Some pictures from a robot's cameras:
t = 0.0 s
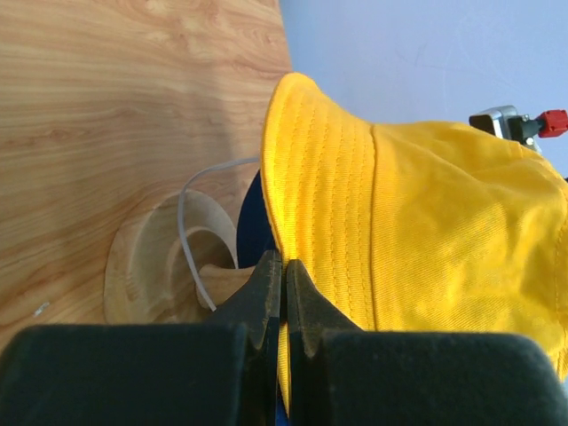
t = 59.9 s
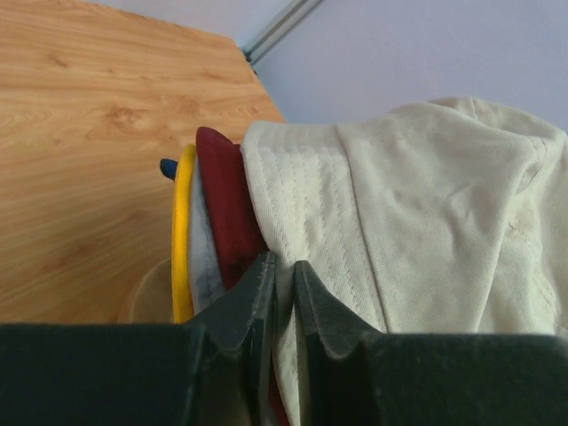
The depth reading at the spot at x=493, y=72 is 627 millimeters.
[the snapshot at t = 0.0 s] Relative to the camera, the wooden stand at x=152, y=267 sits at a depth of 257 millimeters.
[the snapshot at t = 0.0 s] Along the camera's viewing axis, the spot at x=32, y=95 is 215 millimeters out.
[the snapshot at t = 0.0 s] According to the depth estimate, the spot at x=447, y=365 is 32 millimeters from the camera.
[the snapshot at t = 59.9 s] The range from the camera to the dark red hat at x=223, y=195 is 152 millimeters.
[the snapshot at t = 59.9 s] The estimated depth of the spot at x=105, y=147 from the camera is 345 millimeters.
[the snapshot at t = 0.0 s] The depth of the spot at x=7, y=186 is 195 millimeters.
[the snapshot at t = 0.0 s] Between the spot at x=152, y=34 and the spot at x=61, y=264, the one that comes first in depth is the spot at x=61, y=264.
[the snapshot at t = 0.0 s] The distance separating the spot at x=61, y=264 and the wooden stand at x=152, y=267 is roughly 55 millimeters.
